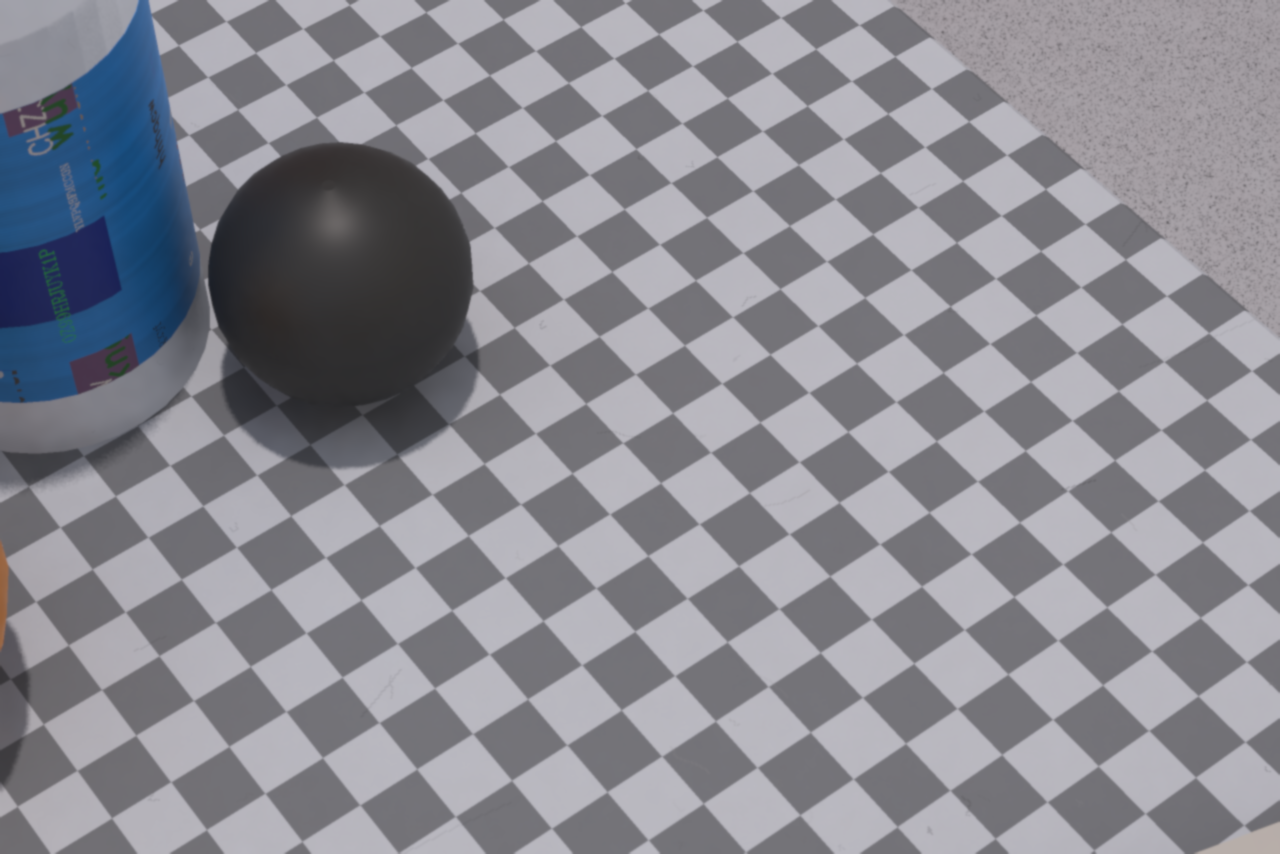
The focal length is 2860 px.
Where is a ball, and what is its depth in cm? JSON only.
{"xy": [340, 274], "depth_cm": 49.0}
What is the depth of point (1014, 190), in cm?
55.7
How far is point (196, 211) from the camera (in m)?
0.556
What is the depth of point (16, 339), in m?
0.494
